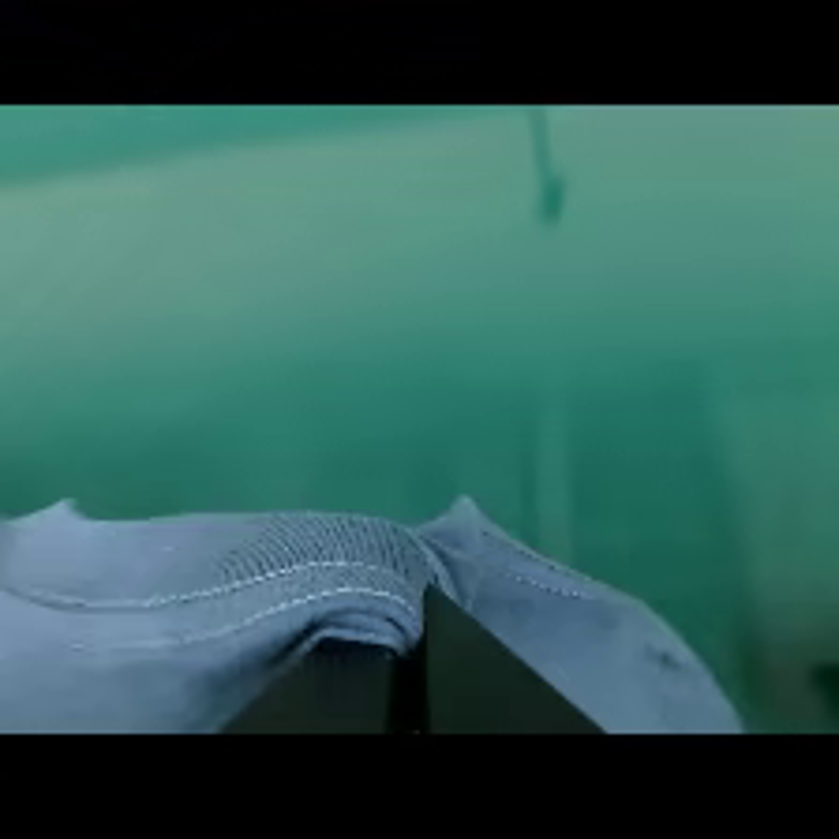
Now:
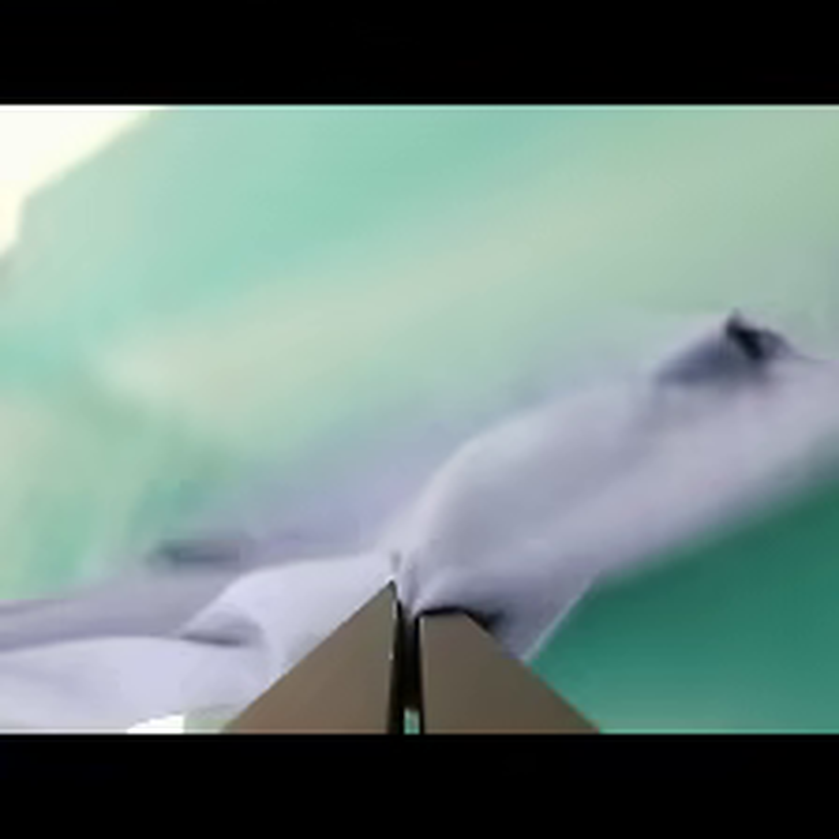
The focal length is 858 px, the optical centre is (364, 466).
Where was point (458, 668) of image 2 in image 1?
on the gripper
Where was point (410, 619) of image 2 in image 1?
on the gripper
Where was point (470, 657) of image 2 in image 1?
on the gripper
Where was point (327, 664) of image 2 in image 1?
on the gripper
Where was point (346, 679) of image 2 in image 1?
on the gripper
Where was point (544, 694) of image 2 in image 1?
on the gripper
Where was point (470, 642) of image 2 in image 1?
on the gripper
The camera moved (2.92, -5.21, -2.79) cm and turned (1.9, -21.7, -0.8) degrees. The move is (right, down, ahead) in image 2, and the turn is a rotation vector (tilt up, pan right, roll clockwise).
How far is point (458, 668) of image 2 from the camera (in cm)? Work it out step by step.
Same point in image 1: it moves with the camera, so can't triangulate
Estimated depth ≈ 12.5 cm
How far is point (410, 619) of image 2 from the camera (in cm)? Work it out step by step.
Same point in image 1: it moves with the camera, so can't triangulate
Estimated depth ≈ 15.0 cm
